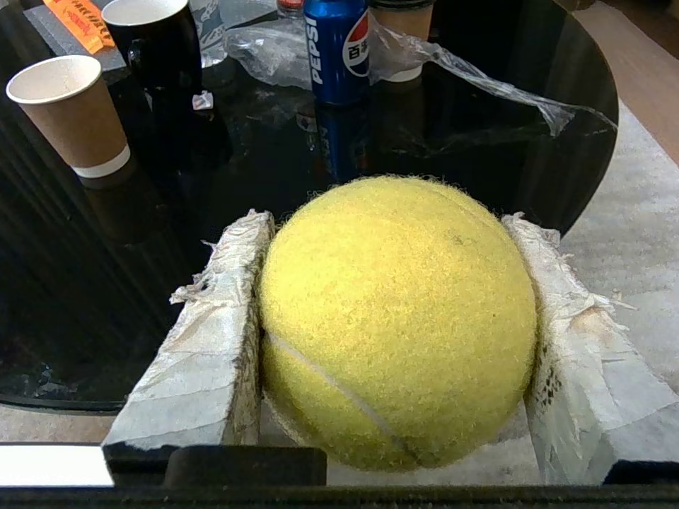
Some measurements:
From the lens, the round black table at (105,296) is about 0.36 m away.
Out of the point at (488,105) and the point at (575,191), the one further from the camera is the point at (488,105).
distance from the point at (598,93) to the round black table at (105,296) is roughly 0.53 m
